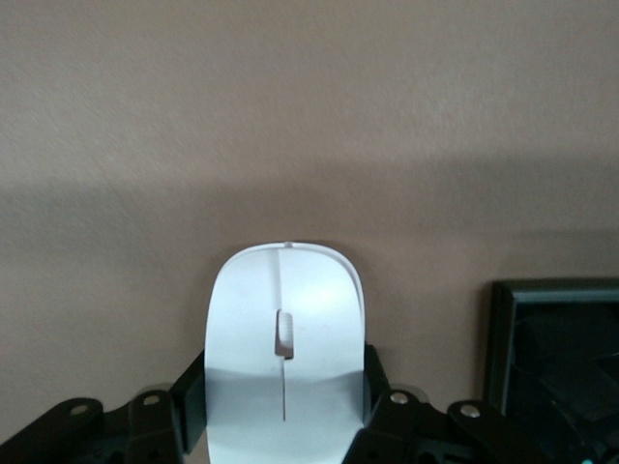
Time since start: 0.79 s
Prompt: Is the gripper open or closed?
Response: The gripper is open, with its black fingers apart on either side of the mouse.

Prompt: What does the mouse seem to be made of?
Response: It seems to be made of plastic.

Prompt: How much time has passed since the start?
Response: 0.79 s

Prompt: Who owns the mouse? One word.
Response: Unknown

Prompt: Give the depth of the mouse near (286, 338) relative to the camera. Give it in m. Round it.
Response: approximately 0.14 m

